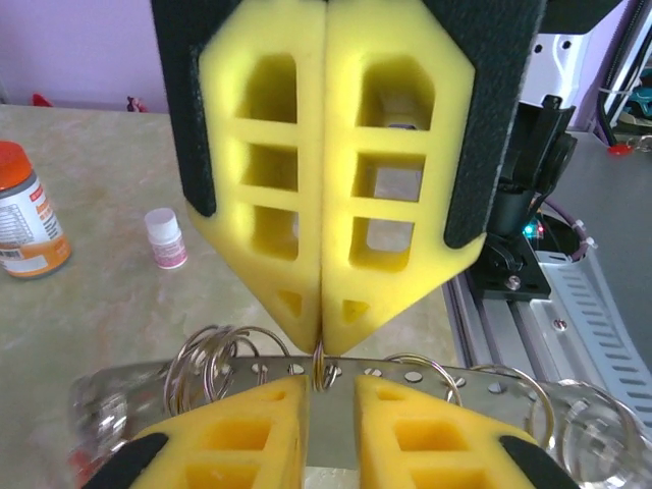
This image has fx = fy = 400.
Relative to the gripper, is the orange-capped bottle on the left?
yes

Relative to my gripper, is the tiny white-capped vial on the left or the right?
left

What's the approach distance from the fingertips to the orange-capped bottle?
approx. 21.8 centimetres

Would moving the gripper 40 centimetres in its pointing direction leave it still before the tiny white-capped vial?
no

